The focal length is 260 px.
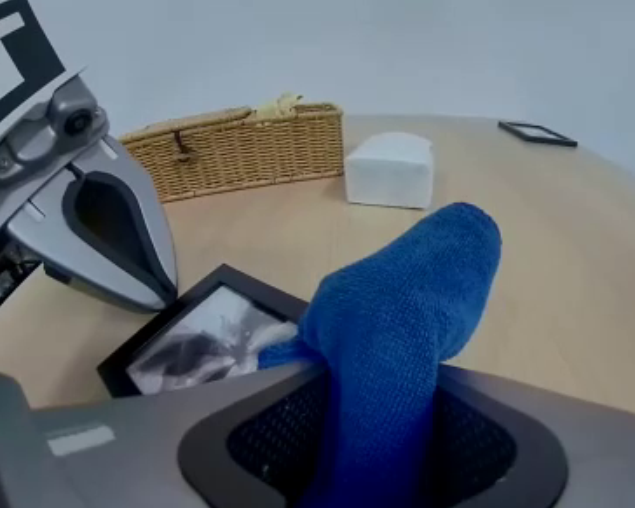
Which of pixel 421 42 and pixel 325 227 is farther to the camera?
pixel 421 42

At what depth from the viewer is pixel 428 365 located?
0.08 m

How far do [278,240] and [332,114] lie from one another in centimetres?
18.5

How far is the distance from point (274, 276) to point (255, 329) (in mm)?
56

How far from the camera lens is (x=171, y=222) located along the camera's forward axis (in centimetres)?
30.5

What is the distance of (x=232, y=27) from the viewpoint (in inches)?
28.25

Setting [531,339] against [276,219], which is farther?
[276,219]

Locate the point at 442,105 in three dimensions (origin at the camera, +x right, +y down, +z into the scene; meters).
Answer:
(0.411, -0.515, 0.752)

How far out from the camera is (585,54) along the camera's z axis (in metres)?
0.48

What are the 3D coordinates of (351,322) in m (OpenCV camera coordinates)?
(0.012, 0.025, 0.095)

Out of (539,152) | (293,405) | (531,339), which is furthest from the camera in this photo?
(539,152)

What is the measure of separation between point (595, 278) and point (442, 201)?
0.17 meters

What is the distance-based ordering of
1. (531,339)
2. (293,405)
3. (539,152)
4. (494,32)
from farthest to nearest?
(494,32), (539,152), (531,339), (293,405)

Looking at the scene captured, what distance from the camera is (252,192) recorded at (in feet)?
1.13

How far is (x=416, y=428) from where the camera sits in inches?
2.84

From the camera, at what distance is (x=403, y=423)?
0.07 metres

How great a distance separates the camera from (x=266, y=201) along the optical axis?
317 mm

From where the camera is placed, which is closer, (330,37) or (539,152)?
(539,152)

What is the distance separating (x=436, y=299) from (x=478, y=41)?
3.236 ft

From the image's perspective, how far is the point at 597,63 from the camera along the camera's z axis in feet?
1.57

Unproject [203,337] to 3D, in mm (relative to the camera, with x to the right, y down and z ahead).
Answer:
(-68, 49, 153)

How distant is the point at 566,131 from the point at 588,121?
0.12 m
